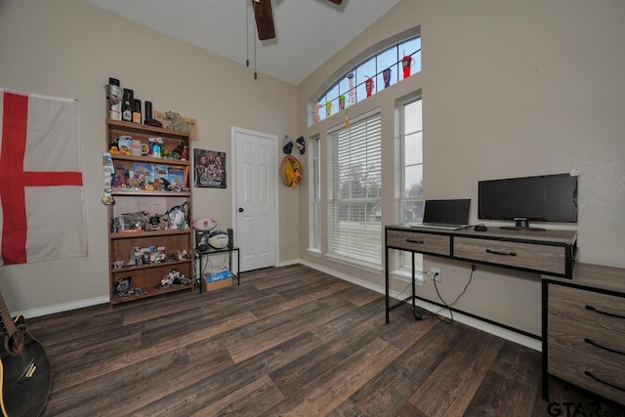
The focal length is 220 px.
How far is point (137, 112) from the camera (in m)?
2.465
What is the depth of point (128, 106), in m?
2.405
